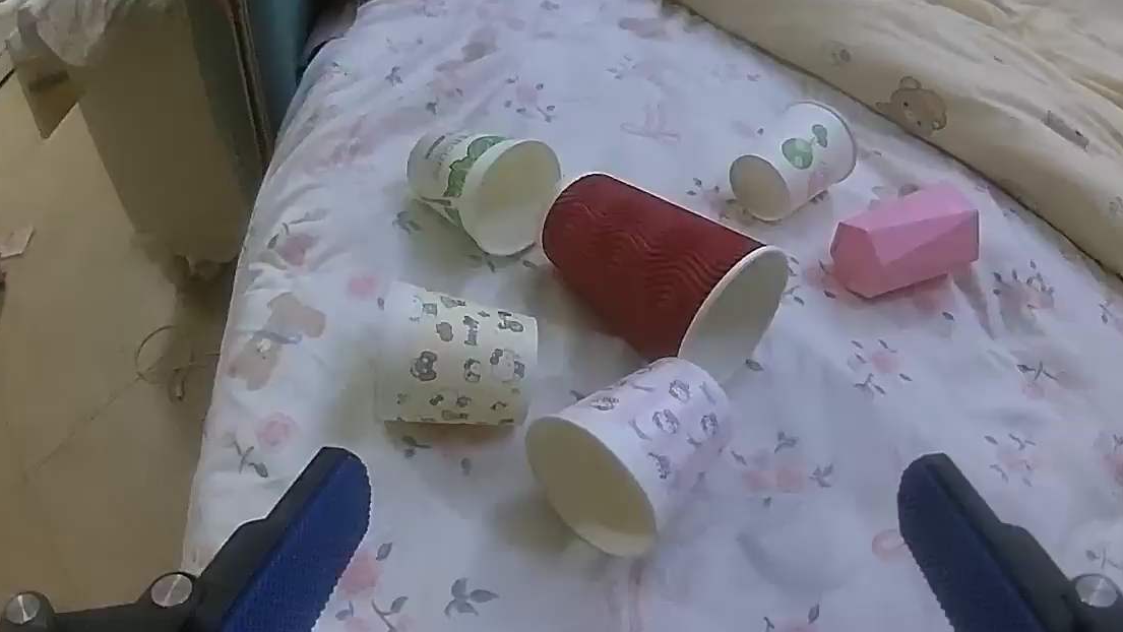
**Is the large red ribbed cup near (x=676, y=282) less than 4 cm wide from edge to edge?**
No

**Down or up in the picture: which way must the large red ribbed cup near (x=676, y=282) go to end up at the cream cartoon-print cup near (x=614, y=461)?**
down

